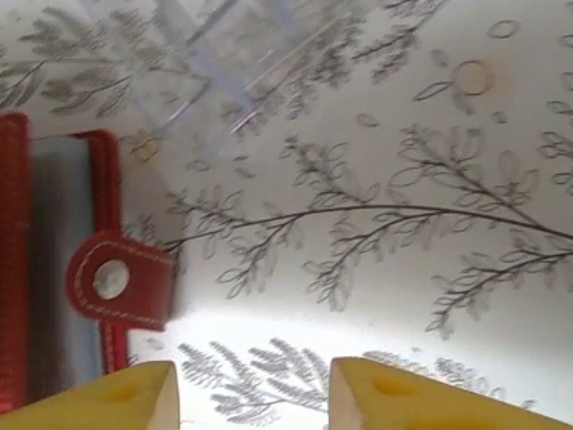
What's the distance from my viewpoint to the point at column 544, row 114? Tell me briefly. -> Around 14.4 cm.
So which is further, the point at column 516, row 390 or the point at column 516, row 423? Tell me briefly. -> Farther: the point at column 516, row 390
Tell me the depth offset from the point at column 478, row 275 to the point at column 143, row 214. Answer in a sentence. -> The point at column 143, row 214 is farther by 3.1 cm.
